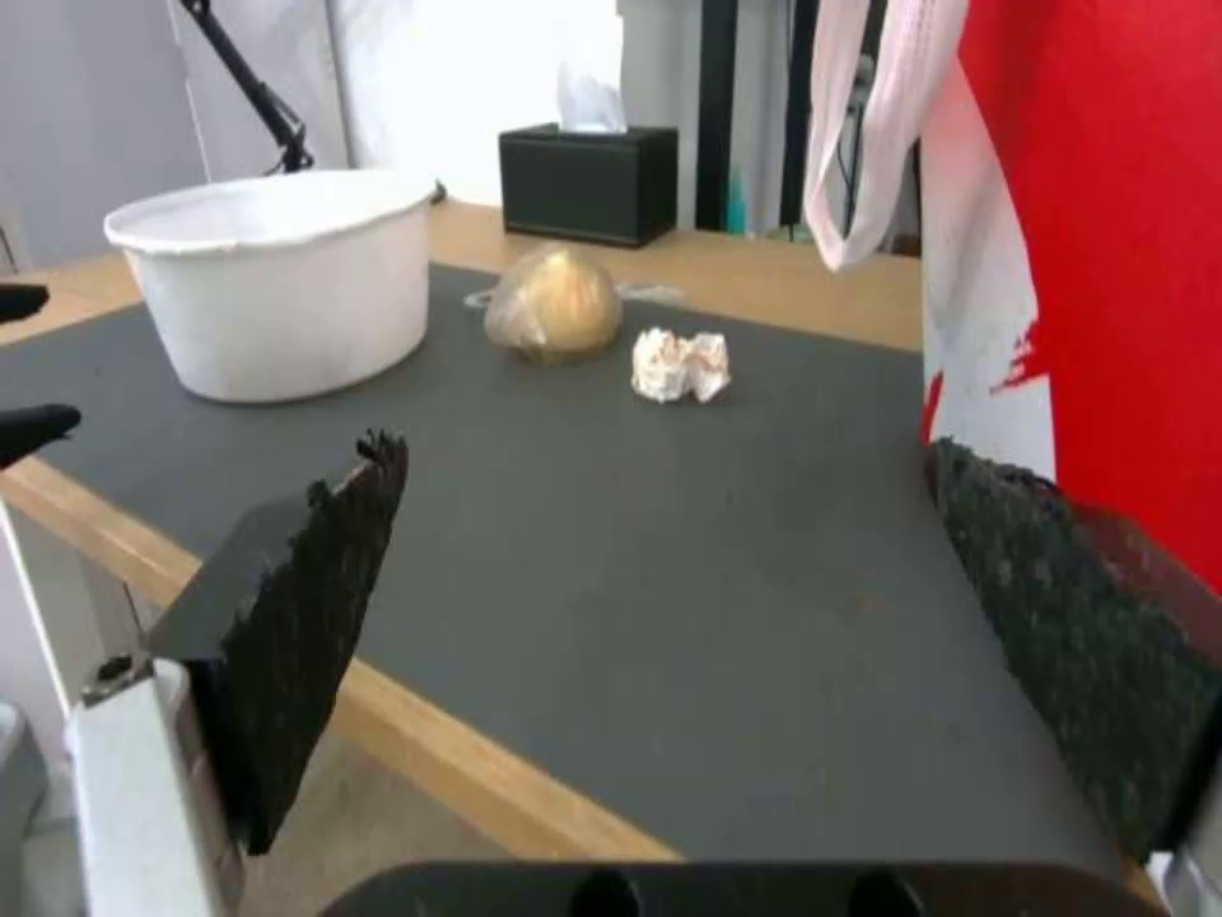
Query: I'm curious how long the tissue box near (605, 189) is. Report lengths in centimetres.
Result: Around 22.8 cm.
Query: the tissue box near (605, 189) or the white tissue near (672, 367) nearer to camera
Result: The white tissue.
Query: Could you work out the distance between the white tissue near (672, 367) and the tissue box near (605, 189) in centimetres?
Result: Around 37.7 cm.
